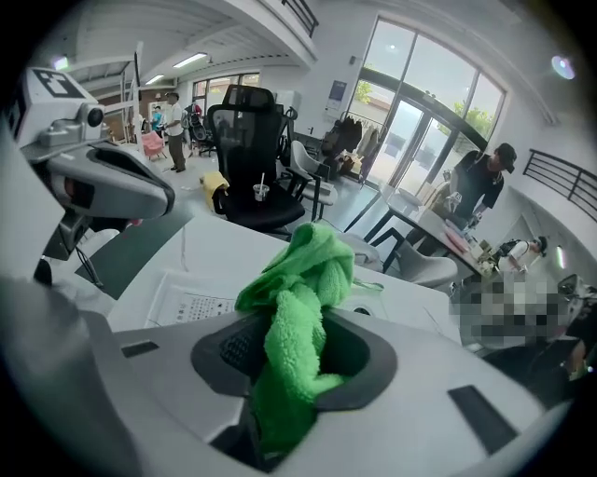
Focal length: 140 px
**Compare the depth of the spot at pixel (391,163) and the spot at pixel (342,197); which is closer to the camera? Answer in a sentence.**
When the spot at pixel (391,163) and the spot at pixel (342,197) are compared by distance to the camera, the closer is the spot at pixel (342,197).

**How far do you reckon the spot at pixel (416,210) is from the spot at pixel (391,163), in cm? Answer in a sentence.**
The distance of the spot at pixel (416,210) from the spot at pixel (391,163) is about 285 cm.

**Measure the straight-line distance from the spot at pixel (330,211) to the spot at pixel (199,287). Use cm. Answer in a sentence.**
The real-world distance between the spot at pixel (330,211) and the spot at pixel (199,287) is approximately 196 cm.

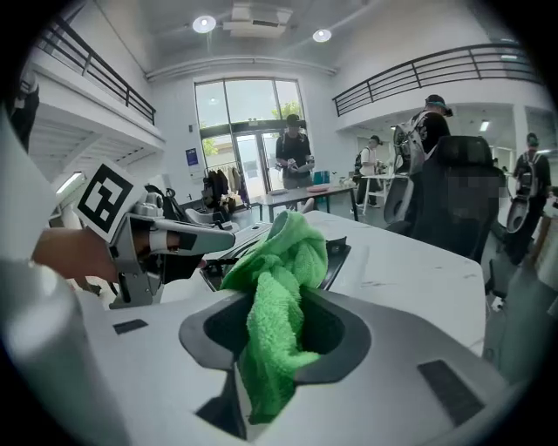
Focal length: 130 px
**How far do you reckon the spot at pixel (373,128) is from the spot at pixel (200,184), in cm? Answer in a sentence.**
The distance of the spot at pixel (373,128) from the spot at pixel (200,184) is about 613 cm.

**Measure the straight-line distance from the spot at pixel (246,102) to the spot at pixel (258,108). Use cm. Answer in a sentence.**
The real-world distance between the spot at pixel (246,102) and the spot at pixel (258,108) is approximately 43 cm.

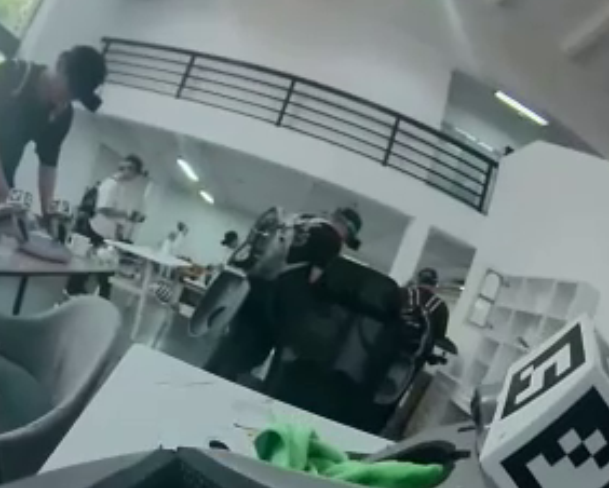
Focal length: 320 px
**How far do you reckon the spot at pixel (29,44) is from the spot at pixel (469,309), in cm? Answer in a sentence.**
The distance of the spot at pixel (29,44) from the spot at pixel (469,309) is about 595 cm.

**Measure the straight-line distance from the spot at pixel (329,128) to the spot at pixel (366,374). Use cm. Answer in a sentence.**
The real-world distance between the spot at pixel (329,128) and the spot at pixel (366,374) is approximately 369 cm.

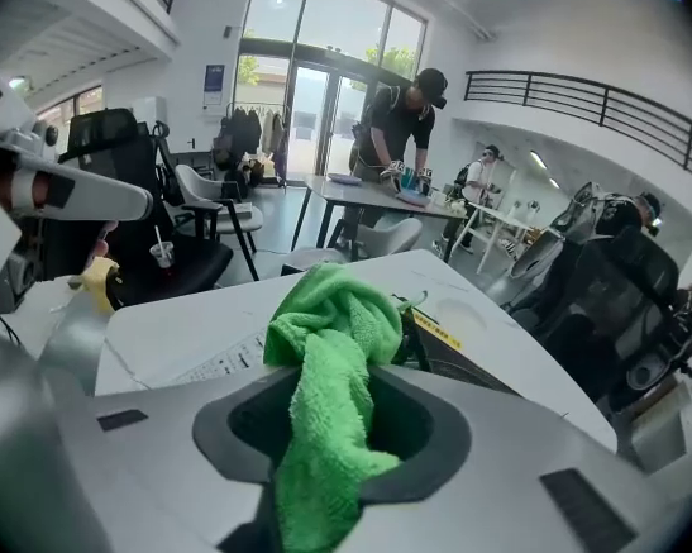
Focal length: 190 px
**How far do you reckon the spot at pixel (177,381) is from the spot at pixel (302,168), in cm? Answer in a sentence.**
The distance of the spot at pixel (177,381) from the spot at pixel (302,168) is about 397 cm.

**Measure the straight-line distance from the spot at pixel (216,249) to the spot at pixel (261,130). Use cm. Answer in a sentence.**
The real-world distance between the spot at pixel (216,249) and the spot at pixel (261,130) is approximately 286 cm.

